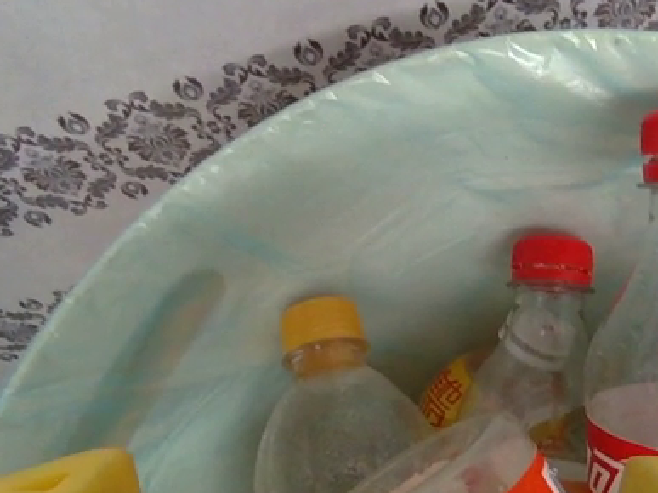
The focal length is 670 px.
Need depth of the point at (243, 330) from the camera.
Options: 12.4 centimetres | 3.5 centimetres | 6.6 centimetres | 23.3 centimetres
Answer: 23.3 centimetres
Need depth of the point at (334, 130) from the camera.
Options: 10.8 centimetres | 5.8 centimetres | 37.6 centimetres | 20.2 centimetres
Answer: 20.2 centimetres
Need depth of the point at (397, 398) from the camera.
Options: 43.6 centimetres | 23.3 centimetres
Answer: 23.3 centimetres
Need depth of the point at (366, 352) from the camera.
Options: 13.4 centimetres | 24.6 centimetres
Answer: 24.6 centimetres
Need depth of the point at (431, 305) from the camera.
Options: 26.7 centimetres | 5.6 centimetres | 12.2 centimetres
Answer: 26.7 centimetres
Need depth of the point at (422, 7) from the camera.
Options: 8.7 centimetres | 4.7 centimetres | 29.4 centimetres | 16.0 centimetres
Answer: 29.4 centimetres
